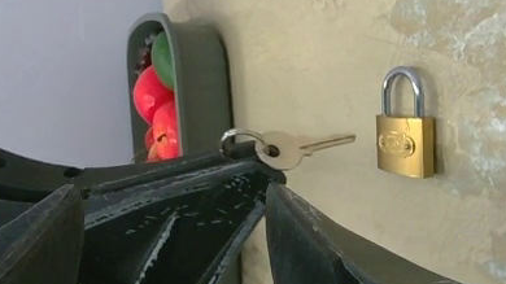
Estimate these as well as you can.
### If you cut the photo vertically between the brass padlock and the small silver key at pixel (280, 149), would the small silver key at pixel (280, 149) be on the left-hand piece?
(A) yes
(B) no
(A) yes

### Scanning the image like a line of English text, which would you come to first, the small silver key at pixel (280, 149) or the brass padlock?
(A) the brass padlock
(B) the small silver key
(B) the small silver key

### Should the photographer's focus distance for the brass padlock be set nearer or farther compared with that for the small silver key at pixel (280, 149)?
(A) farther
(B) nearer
(A) farther

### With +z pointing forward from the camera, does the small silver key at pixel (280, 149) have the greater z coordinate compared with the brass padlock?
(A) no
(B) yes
(A) no

